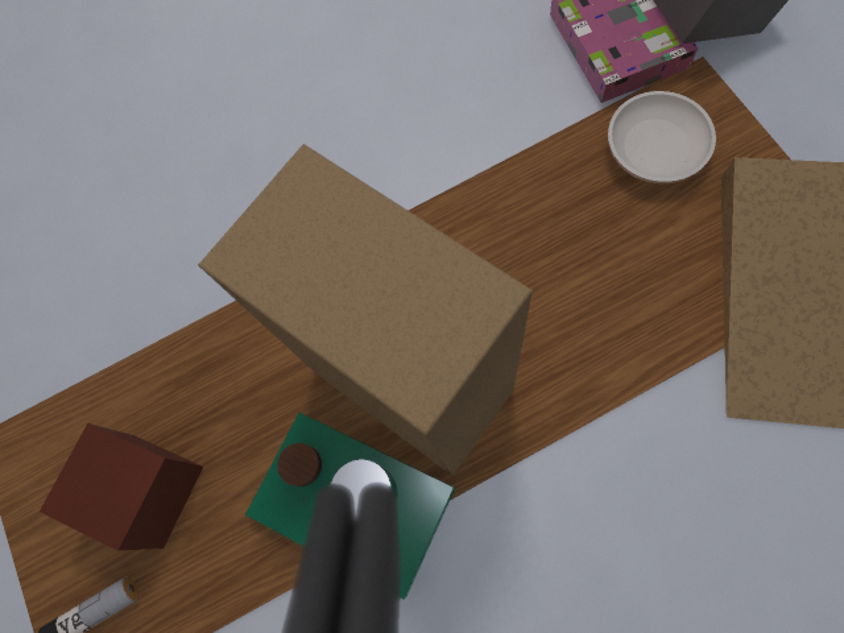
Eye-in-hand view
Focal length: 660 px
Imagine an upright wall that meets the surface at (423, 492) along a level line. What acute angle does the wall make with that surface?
90 degrees
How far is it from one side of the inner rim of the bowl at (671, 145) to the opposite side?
0.08 meters
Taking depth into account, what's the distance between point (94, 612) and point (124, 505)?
0.09 meters
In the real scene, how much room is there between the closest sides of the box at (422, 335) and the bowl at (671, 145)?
0.19 meters
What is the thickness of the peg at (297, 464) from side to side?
0.03 meters
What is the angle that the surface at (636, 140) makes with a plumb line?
90 degrees
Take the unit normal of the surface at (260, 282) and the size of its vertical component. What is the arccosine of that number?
0 degrees
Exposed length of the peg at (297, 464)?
0.01 meters
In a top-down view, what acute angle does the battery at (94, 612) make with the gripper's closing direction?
29 degrees
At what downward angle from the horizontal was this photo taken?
71 degrees
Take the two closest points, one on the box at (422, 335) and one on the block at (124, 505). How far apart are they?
0.11 meters
